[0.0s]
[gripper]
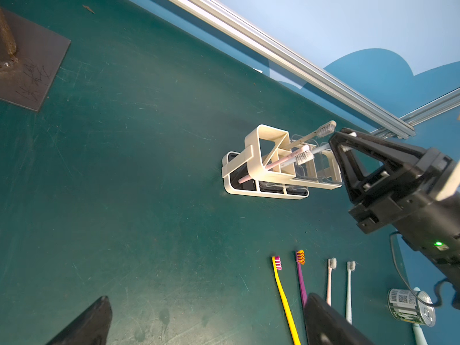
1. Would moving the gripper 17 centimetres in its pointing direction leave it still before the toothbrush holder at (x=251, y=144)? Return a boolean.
true
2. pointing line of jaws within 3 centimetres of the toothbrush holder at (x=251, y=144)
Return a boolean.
false
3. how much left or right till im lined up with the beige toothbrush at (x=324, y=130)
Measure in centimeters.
right: 16.1 centimetres
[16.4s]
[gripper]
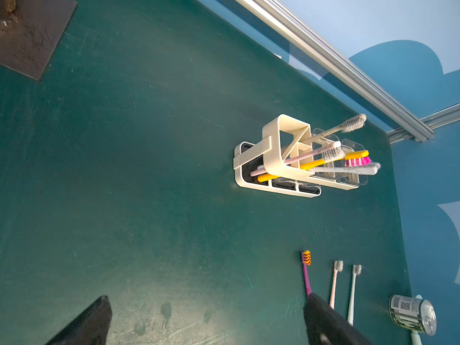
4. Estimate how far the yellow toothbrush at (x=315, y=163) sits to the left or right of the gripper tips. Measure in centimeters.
right: 14.7 centimetres
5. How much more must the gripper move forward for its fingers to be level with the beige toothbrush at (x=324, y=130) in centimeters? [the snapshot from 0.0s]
20.7 centimetres
